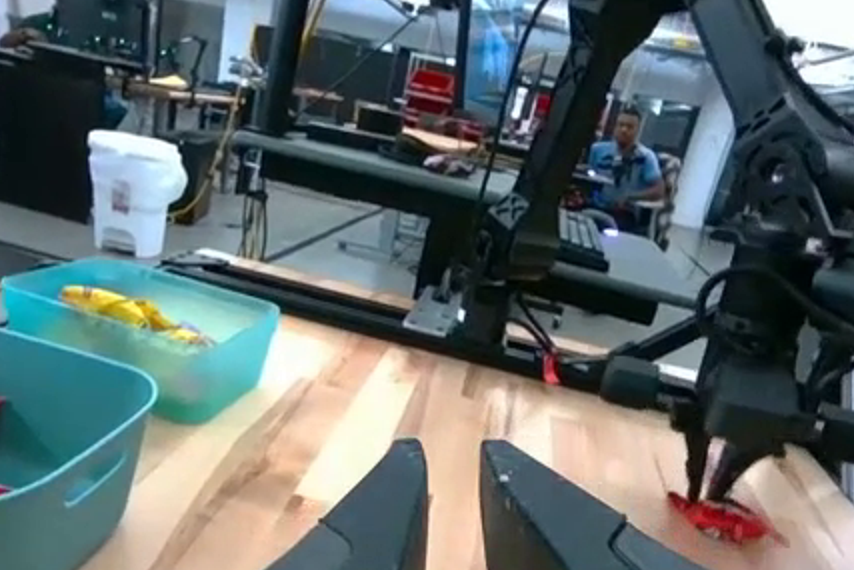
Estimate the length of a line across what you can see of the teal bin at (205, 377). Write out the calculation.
True span ≈ 19.7 cm
Edges: (4, 297), (261, 373)
Span in the image = √((261 - 4)² + (373 - 297)²) = 268 px
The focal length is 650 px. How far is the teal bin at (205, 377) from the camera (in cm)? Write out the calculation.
Distance from the camera = focal length × true span / span in the image = 650 × 19.7 / 268 = 47.8 cm
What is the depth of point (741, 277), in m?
0.443
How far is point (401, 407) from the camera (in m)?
0.574
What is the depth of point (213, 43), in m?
4.843
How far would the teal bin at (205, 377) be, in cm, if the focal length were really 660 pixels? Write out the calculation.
Distance from the camera = focal length × true span / span in the image = 660 × 19.7 / 268 = 48.5 cm
